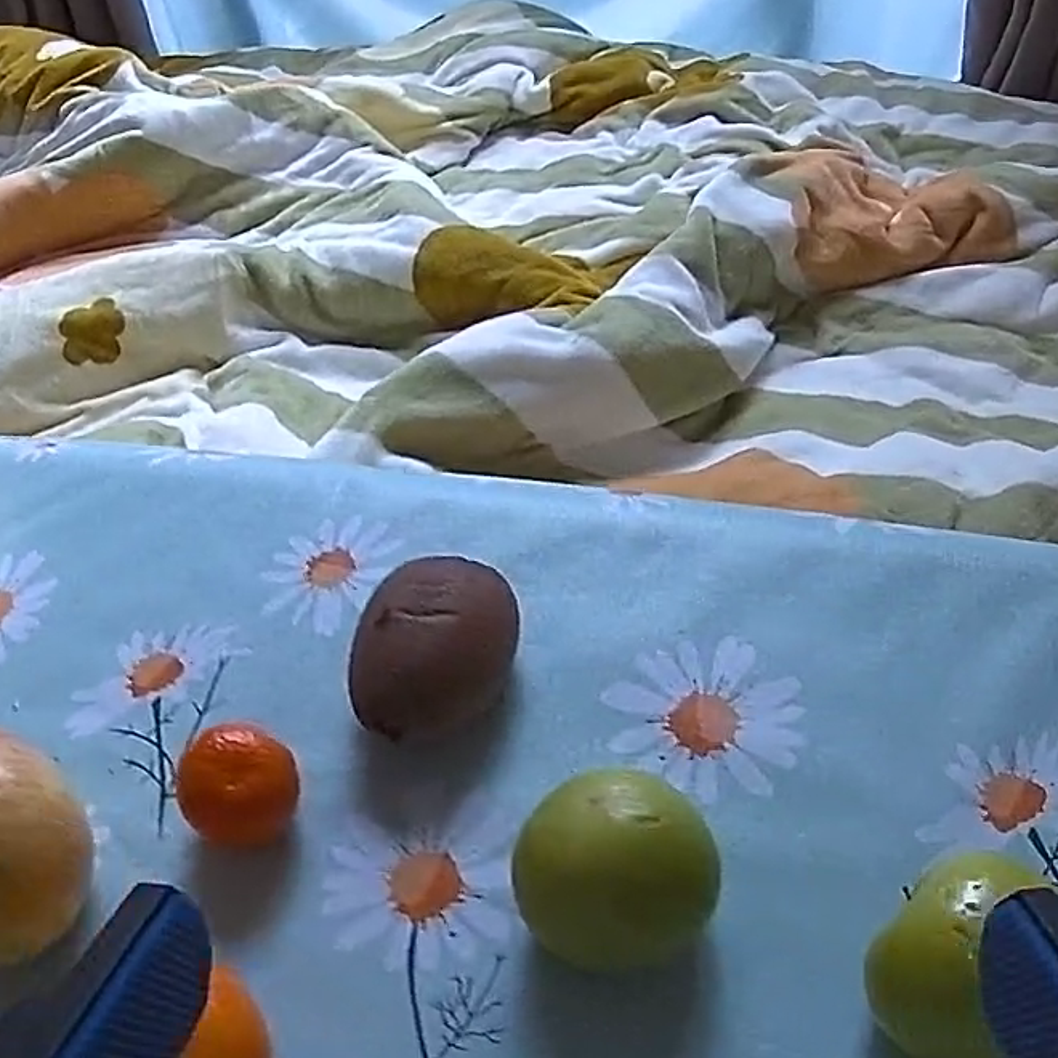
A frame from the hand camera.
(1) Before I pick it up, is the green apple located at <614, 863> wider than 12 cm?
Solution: no
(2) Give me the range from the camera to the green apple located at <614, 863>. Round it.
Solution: about 23 cm
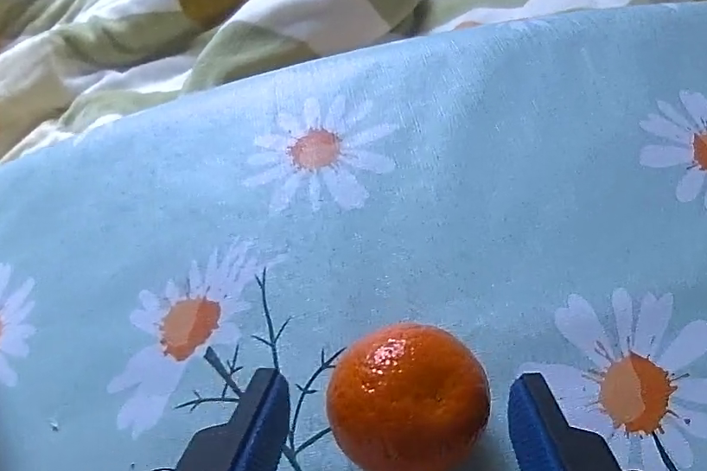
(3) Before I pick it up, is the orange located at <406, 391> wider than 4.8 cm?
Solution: no
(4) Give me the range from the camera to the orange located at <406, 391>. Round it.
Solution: about 11 cm
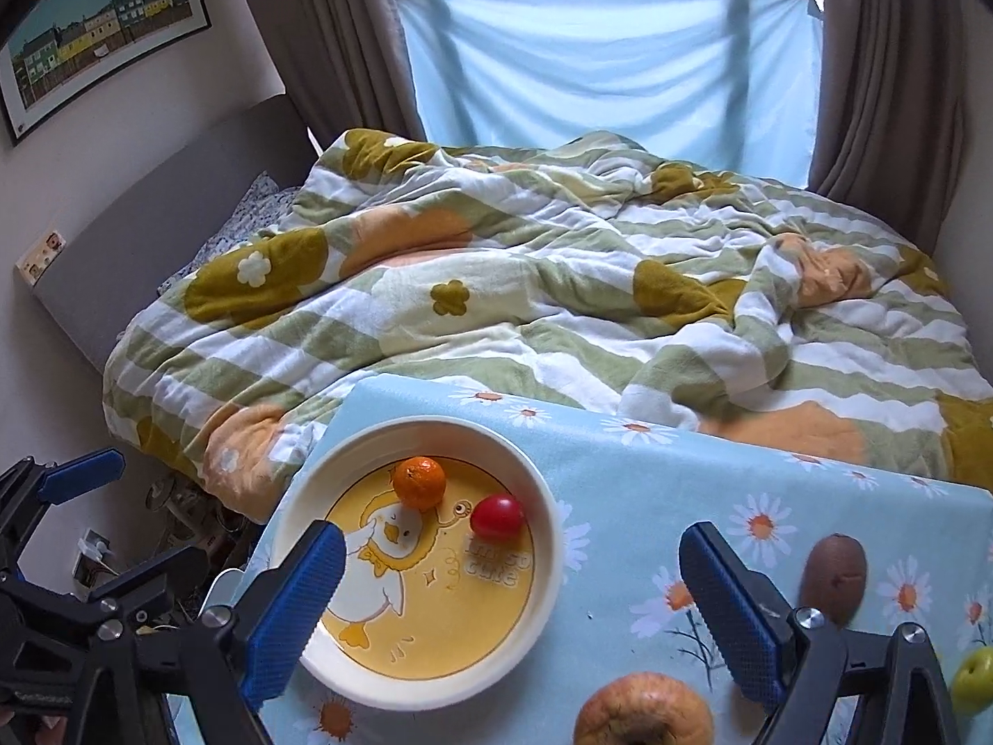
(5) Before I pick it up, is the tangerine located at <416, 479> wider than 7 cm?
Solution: no
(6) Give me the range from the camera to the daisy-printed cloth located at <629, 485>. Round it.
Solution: about 29 cm
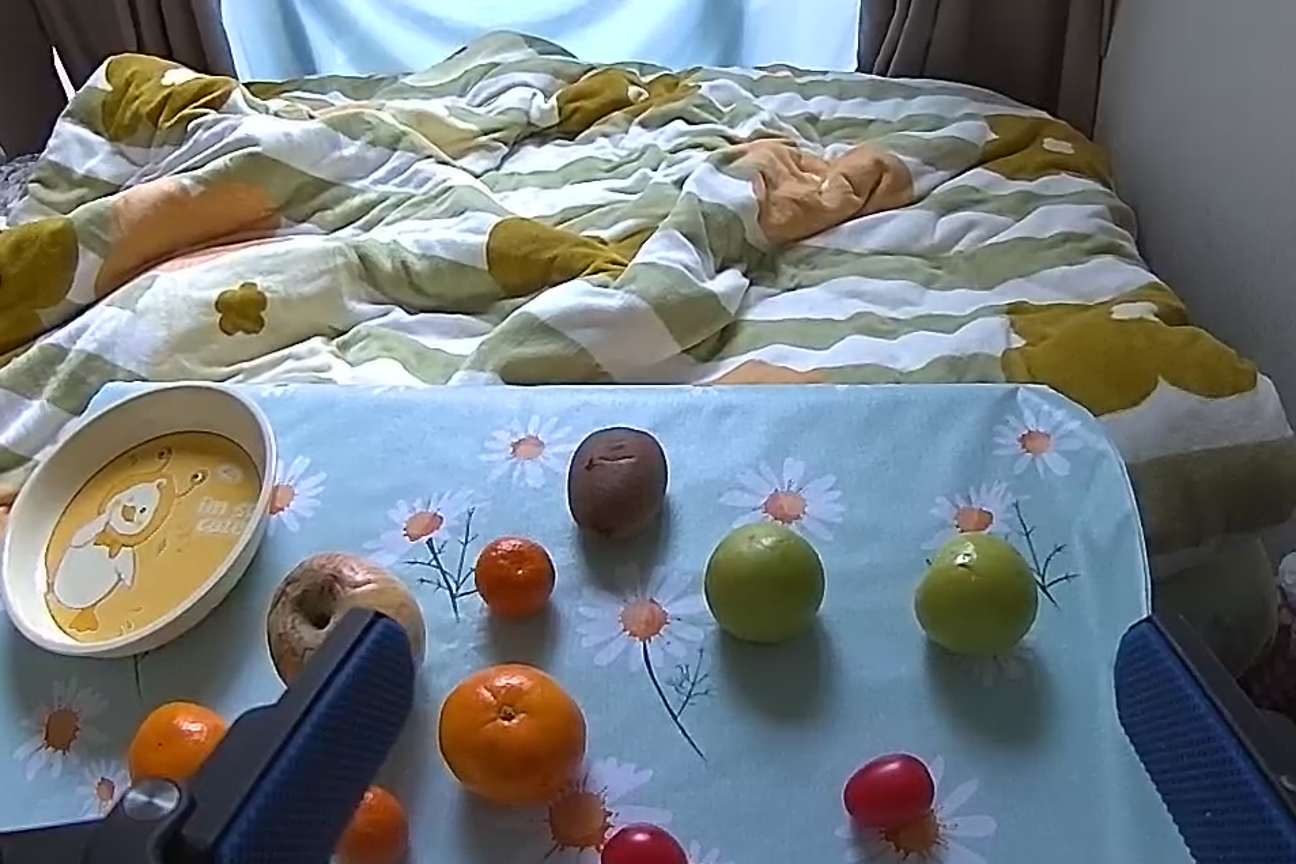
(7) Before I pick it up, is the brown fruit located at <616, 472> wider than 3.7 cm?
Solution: yes
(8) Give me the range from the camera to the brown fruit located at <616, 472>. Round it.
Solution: about 40 cm
